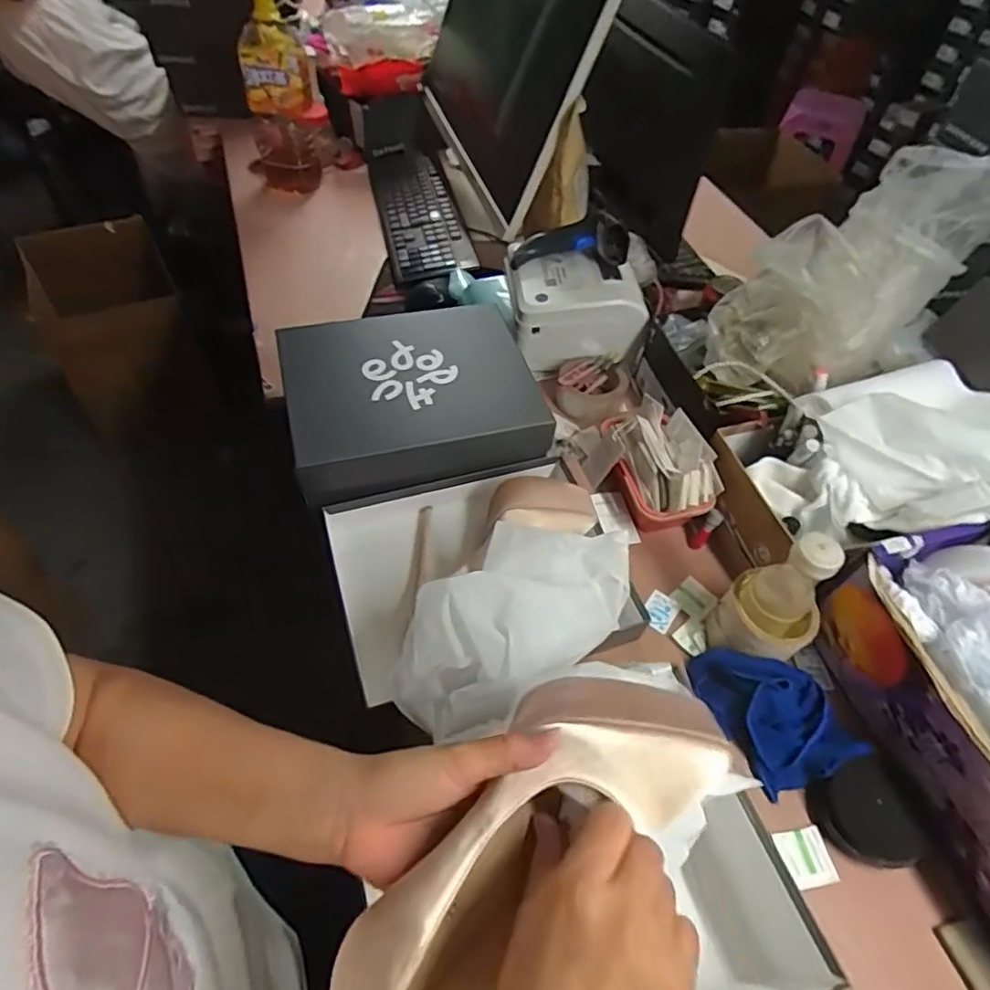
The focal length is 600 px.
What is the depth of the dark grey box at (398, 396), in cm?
74.3
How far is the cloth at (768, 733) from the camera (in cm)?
59.6
